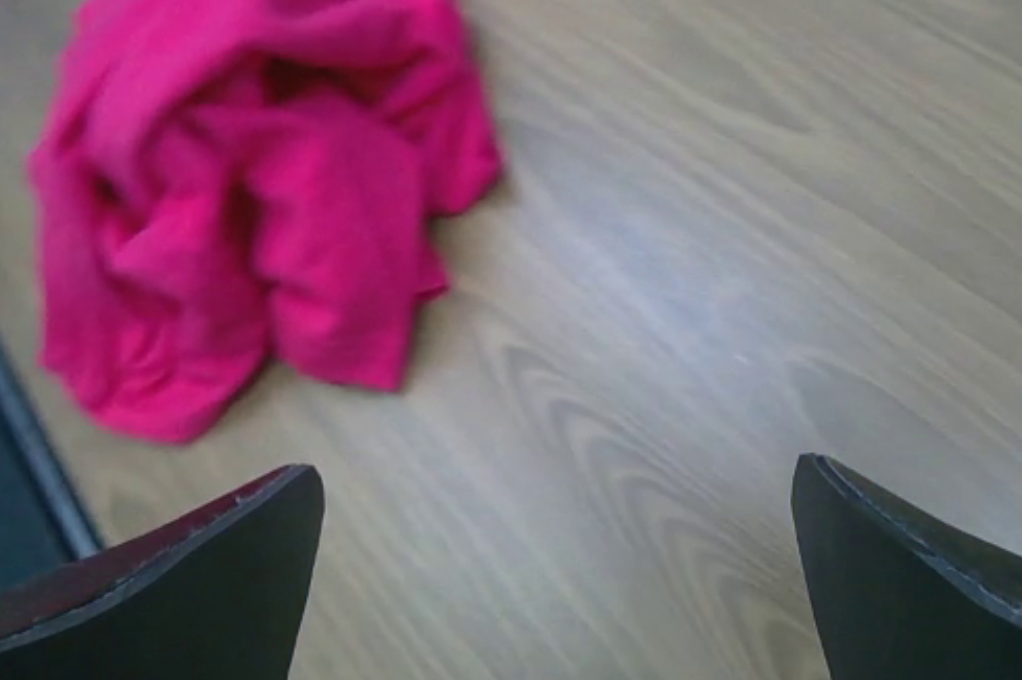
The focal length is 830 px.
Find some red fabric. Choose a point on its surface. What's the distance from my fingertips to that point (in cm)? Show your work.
Where the fingertips would meet: pixel (555, 479), depth ≈ 14.9 cm
Red fabric: pixel (268, 122), depth ≈ 28.1 cm
Ahead = object depth - fingertip depth = 28.1 - 14.9 = 13.2 cm
Right of the fingertips ≈ -10.3 cm
Down from the fingertips ≈ -10.5 cm
Distance = sqrt(ahead^2 + right^2 + down^2) = sqrt(13.2^2 + (-10.3)^2 + (-10.5)^2) = 19.8 cm
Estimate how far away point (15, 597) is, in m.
0.09
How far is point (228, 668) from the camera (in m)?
0.11
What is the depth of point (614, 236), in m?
0.31
